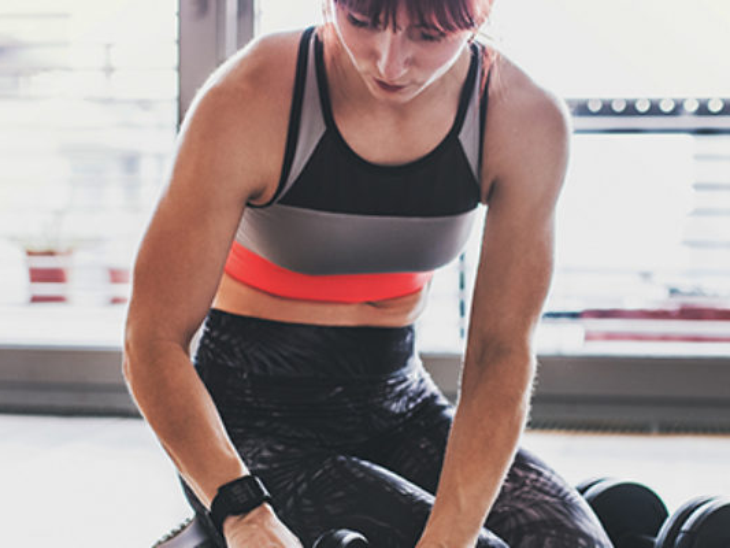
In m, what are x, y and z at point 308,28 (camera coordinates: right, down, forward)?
(-0.06, -0.25, 1.10)

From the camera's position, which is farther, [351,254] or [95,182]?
[95,182]

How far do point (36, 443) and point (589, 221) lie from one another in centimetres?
119

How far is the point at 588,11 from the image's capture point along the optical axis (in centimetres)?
225

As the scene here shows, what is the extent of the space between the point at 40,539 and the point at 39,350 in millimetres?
1085

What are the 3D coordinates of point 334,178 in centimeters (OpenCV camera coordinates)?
(-3, -9, 106)

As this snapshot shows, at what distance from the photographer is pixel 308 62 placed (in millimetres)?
1058

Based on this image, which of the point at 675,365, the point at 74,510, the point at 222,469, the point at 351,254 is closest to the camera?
the point at 222,469

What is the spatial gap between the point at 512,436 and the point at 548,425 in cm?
119

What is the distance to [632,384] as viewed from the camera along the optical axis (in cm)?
222

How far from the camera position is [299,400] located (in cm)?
118

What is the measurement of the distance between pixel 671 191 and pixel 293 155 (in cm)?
140

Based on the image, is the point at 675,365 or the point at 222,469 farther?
the point at 675,365

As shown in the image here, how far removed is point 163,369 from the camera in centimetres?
95

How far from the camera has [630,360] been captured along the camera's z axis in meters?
2.22

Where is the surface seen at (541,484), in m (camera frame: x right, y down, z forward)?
(0.18, 0.22, 1.12)

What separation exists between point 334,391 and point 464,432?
22cm

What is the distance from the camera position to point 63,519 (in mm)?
1516

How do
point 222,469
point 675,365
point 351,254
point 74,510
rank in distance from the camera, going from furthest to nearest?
1. point 675,365
2. point 74,510
3. point 351,254
4. point 222,469

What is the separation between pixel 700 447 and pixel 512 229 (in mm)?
1073

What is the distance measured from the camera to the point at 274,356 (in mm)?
1198

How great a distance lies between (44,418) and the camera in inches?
91.7

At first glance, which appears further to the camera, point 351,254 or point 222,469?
point 351,254
